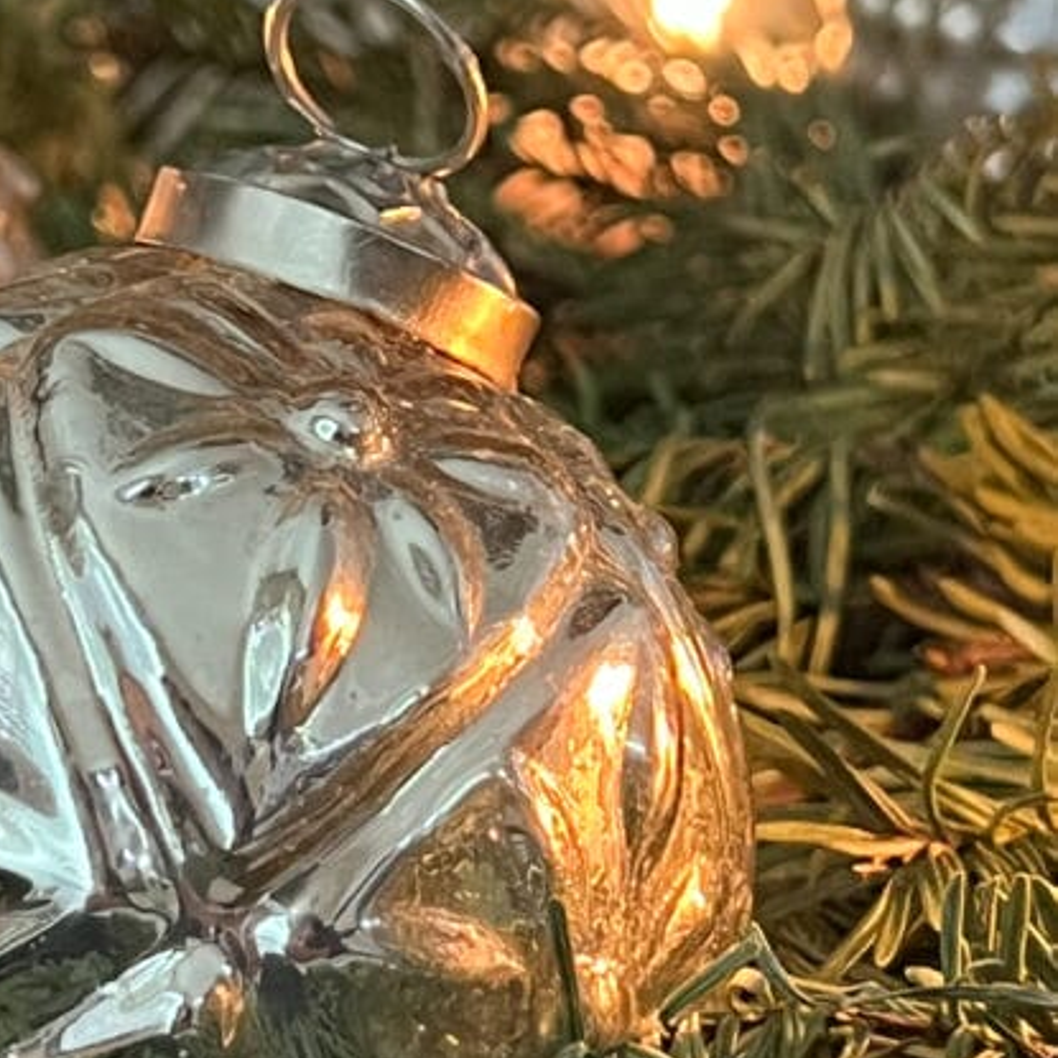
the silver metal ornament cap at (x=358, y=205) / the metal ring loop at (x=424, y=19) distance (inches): 0.5
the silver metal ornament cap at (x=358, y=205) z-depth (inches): 9.3
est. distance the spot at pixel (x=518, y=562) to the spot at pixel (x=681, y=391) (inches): 4.2
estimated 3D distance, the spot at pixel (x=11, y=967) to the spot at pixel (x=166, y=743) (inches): 0.6
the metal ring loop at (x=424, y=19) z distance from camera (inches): 9.4
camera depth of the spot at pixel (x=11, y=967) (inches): 8.4
